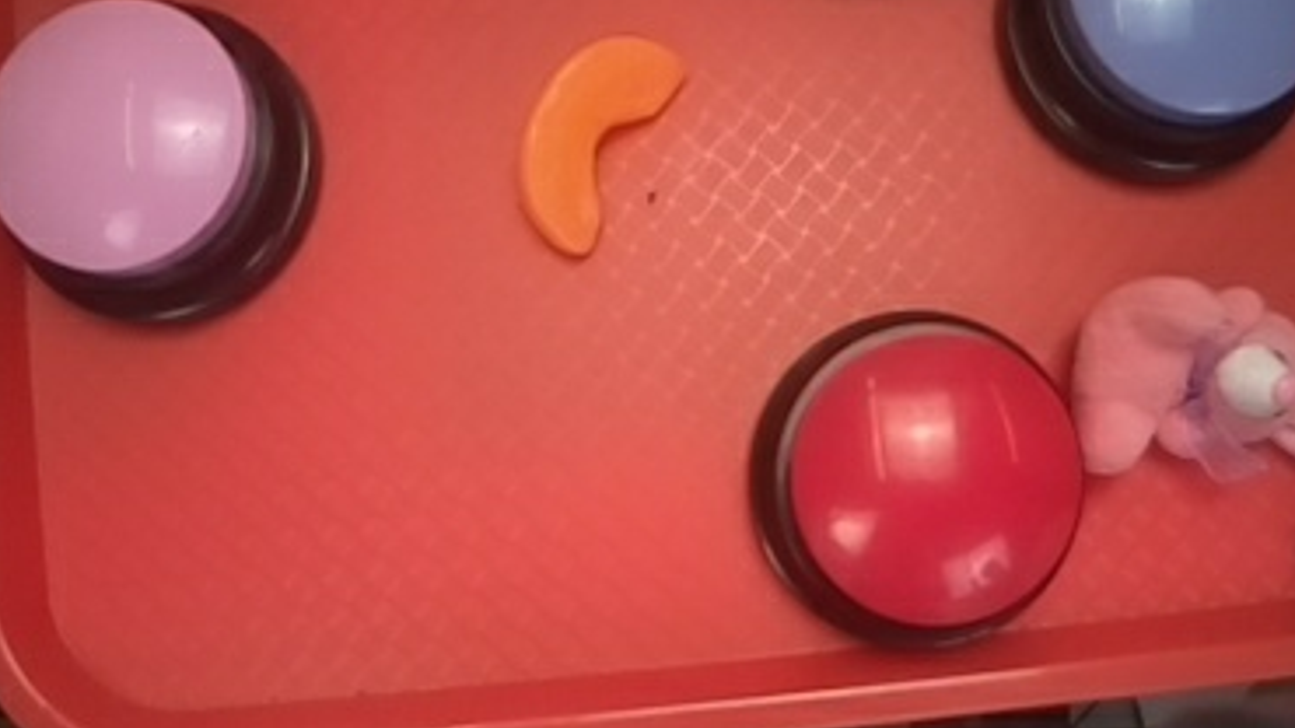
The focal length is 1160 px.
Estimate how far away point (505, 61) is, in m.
0.319
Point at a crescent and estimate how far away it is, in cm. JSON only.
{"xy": [596, 134], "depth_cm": 31.0}
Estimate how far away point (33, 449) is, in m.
0.306
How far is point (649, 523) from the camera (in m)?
0.310
